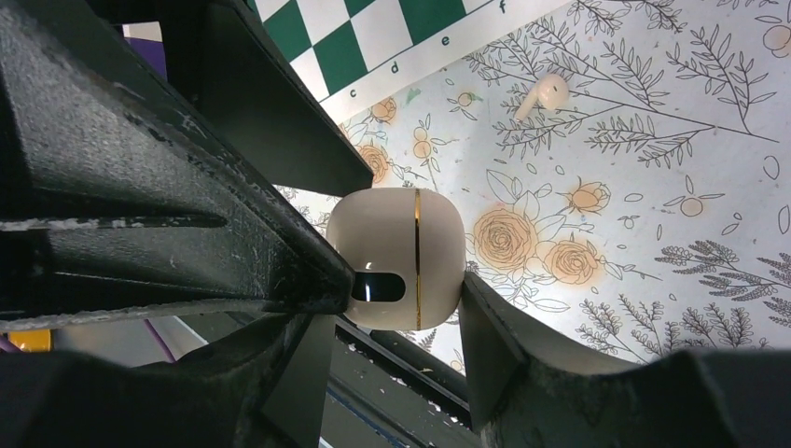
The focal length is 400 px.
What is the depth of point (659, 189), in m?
0.20
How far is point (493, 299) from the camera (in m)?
0.11
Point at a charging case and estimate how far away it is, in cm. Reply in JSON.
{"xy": [394, 226], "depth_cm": 11.9}
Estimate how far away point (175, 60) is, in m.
0.13
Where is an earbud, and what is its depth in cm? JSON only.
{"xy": [548, 92], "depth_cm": 20.7}
